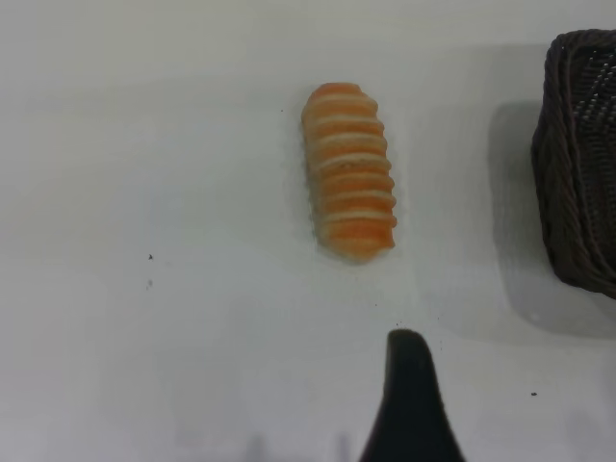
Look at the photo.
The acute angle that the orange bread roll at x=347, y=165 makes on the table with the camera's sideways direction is 84 deg.
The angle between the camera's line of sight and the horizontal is 69 deg.
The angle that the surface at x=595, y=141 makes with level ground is 6 deg.
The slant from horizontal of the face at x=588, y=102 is 68 deg.
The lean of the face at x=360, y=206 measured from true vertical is 85 deg.
